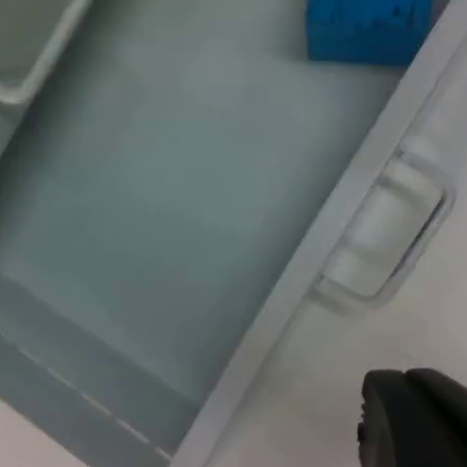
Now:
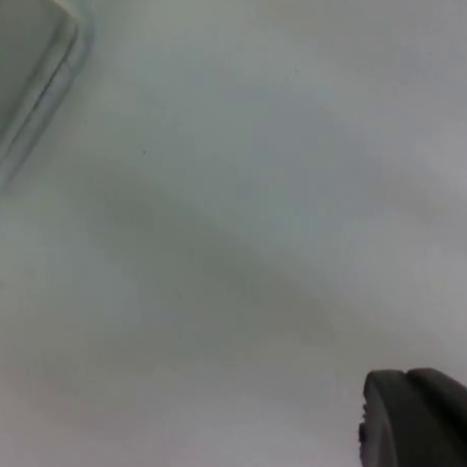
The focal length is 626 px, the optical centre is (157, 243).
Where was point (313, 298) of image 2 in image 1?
[357, 249]
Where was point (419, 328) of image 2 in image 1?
[441, 264]
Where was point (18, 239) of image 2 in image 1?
[137, 227]
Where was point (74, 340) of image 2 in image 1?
[177, 298]
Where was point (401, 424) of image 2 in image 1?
on the gripper
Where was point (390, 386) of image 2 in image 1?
on the gripper
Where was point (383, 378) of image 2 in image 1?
on the gripper
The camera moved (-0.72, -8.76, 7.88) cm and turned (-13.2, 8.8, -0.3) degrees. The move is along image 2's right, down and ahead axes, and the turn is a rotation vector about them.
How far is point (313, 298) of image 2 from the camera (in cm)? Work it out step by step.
Match in image 1: (357, 249)
Lens distortion: small
Corrected for the turn = (357, 249) rotated by (13.2, -8.8, 0.3) degrees = (259, 105)
Shift in y = 105 - 298 = -193 px
Pixels from centre = 105 - 243 = -138 px
Depth = (focal length × move down - pixels from centre × move ahead) / shift = (626 × (-8.76) - (-138) × 7.88) / (-193) = (-5483.76 - (-1087.44)) / (-193) = -4396.32 / (-193) = 22.8 cm
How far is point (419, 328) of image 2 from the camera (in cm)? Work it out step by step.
Match in image 1: (441, 264)
Lens distortion: small
Corrected for the turn = (441, 264) rotated by (13.2, -8.8, 0.3) degrees = (336, 122)
Shift in y = 122 - 328 = -206 px
Pixels from centre = 122 - 243 = -121 px
Depth = (focal length × move down - pixels from centre × move ahead) / shift = (626 × (-8.76) - (-121) × 7.88) / (-206) = (-5483.76 - (-953.48)) / (-206) = -4530.28 / (-206) = 22.0 cm
